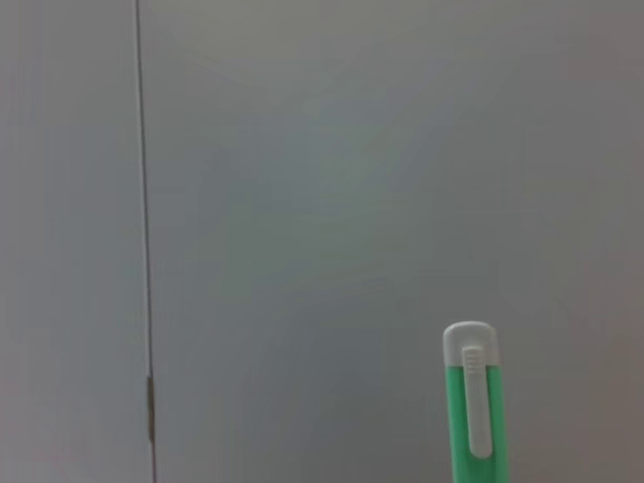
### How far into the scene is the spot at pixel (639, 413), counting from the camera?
33.5 cm.

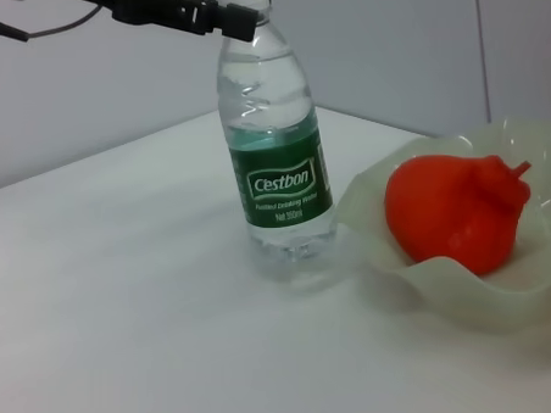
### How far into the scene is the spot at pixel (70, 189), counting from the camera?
78.7 cm.

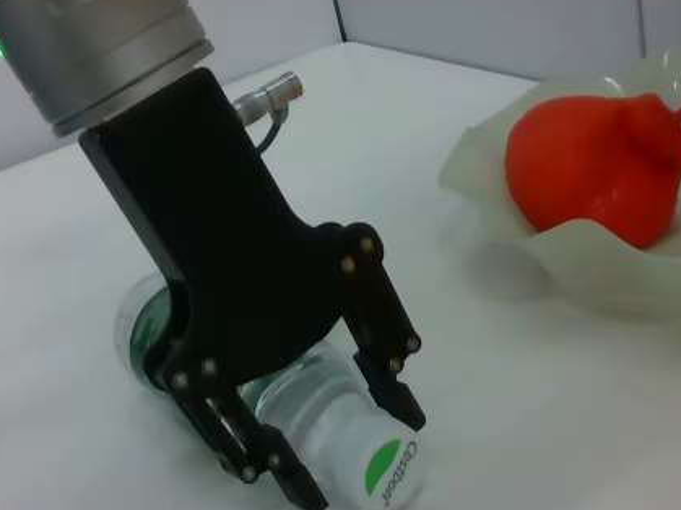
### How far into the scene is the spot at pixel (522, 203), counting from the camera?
47.5 cm.

